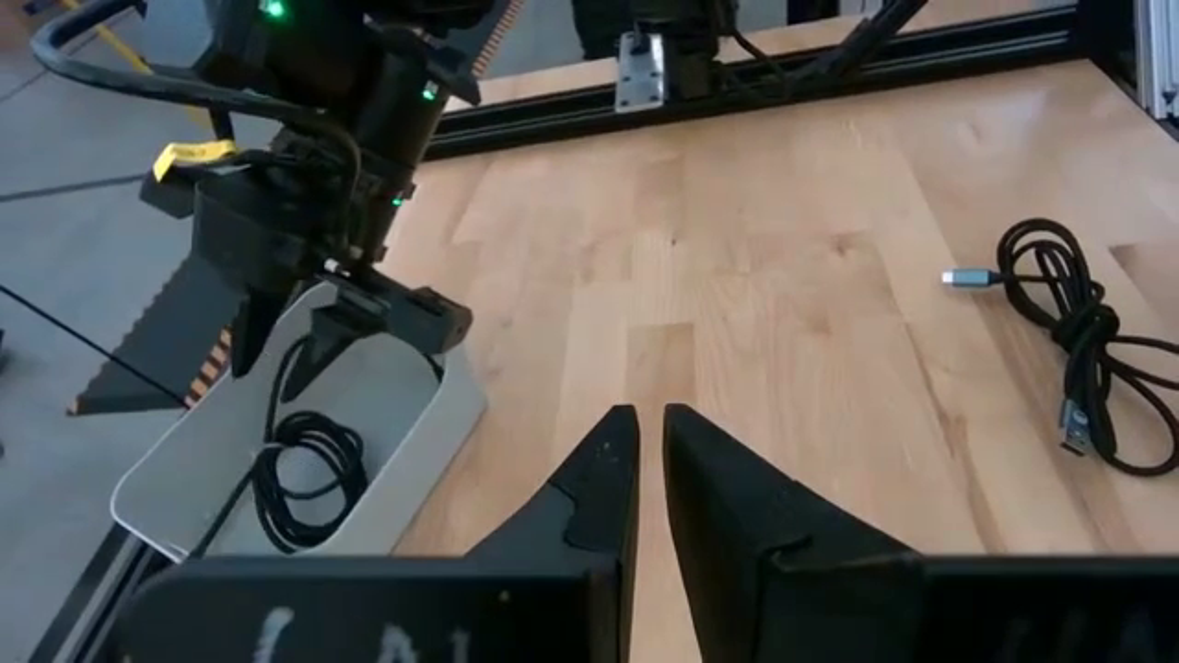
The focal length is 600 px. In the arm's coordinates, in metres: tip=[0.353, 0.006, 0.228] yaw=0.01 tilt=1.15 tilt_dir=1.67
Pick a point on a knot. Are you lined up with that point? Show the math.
Knot: at (1087, 328)
Going straight down, the gripper lands: below the picture
Error right in the picture ≈ 0.233 m
Error up in the picture ≈ 0.176 m
Picture right, in the arm's axes = (cos(yaw), sin(yaw)) = (cos(0.01), sin(0.01)) = (1.000, 0.010)
Picture up, in the arm's axes = (-sin(yaw), cos(yaw)) = (-0.010, 1.000)
Move = error right * picture right + error up * picture up = 0.233 * (1.000, 0.010) + 0.176 * (-0.010, 1.000) = (0.231, 0.178) m
Target = tip + move = (0.353, 0.006) + (0.231, 0.178) = (0.584, 0.184) m
Distance to move = sqrt(0.231^2 + 0.178^2) = 0.292 m
Lined up (within 0.02 m)? 0.292 >= 0.02, so no
